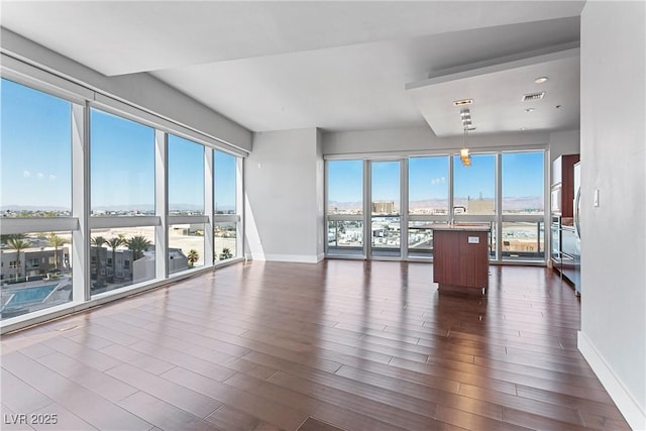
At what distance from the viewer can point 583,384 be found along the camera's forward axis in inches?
81.8

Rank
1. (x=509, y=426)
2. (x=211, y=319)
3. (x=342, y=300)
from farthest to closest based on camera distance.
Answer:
1. (x=342, y=300)
2. (x=211, y=319)
3. (x=509, y=426)

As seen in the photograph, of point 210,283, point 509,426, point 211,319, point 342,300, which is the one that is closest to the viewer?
point 509,426

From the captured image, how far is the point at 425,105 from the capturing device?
4.71m

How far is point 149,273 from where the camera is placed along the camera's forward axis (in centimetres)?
489

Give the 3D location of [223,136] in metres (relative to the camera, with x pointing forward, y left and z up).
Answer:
(6.34, 1.95, 1.54)

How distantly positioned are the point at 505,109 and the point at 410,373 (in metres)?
4.36

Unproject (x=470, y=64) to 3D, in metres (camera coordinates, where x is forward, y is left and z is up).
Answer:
(3.86, -1.77, 1.81)

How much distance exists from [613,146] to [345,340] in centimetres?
233

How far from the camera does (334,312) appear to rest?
3578 mm

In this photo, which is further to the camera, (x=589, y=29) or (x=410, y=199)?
(x=410, y=199)

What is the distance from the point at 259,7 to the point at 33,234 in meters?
3.17

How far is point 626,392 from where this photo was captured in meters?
1.76

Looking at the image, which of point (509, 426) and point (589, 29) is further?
point (589, 29)

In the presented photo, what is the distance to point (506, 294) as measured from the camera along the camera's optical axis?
173 inches

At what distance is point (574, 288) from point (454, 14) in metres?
4.15

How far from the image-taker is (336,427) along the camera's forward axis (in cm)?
168

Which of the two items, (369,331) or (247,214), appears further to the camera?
(247,214)

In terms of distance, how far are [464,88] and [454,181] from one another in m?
3.49

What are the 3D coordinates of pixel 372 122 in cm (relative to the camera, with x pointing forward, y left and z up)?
(677, -105, 195)

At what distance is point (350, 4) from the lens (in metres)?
2.38

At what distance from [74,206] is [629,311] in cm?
495

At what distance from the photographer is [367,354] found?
2523 mm
